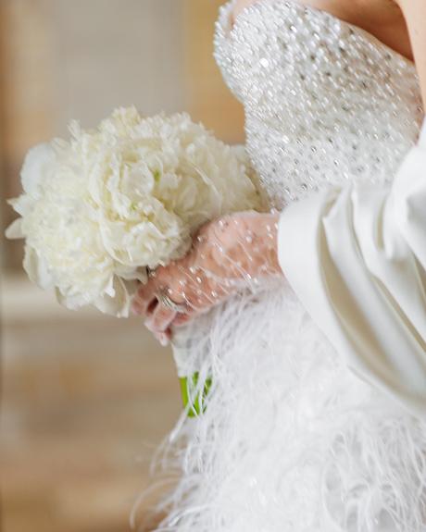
depth at the white wedding bouquet (feet) ... 4.3
